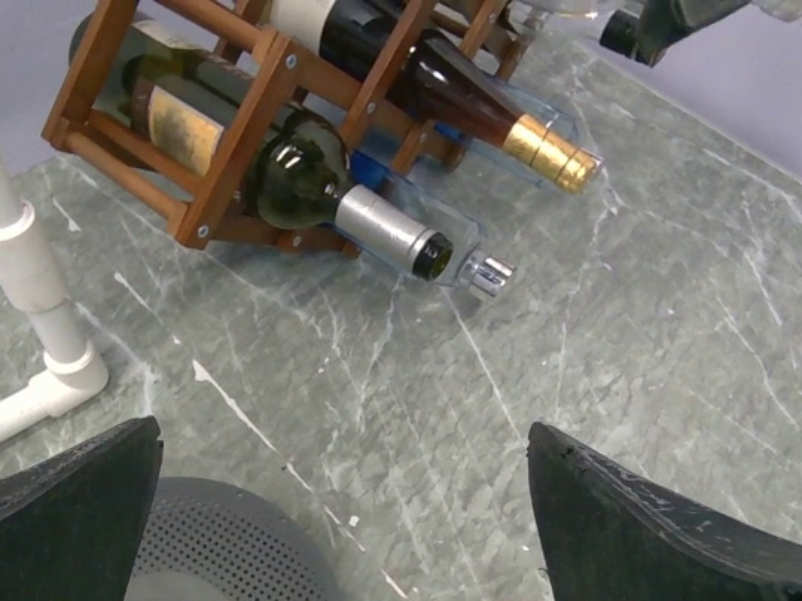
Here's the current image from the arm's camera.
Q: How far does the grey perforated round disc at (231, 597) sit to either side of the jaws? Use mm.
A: Probably 68 mm to the left.
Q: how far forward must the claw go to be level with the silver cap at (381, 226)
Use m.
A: 0.215 m from the fingertips.
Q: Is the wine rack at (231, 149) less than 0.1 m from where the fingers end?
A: no
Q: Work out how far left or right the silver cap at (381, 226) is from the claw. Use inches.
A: 0.5 in to the right to line up with the silver cap at (381, 226).
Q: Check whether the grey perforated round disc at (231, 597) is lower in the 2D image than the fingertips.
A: Yes.
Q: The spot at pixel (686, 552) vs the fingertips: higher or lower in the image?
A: The spot at pixel (686, 552) is lower in the image.
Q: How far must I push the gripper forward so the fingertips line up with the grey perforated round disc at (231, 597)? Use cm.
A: Approximately 3.8 cm.
